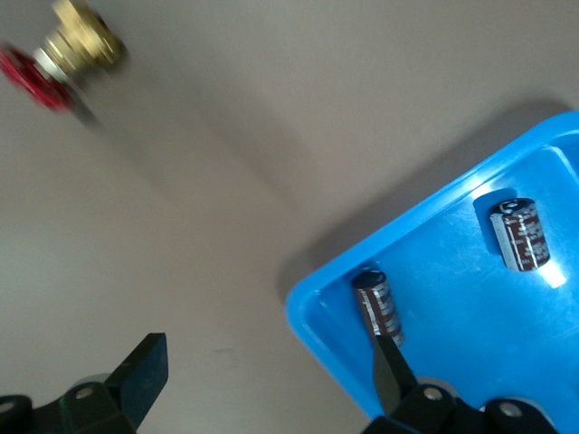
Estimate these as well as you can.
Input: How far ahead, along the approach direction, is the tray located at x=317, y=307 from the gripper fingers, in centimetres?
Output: 13.8 cm
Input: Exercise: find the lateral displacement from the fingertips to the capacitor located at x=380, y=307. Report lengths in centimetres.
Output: 7.8 cm to the right
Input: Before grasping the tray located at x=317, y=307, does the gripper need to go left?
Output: No
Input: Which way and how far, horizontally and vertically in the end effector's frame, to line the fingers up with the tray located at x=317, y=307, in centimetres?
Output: 3.1 cm to the right / 2.5 cm down
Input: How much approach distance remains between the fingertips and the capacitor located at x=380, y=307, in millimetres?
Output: 107 mm
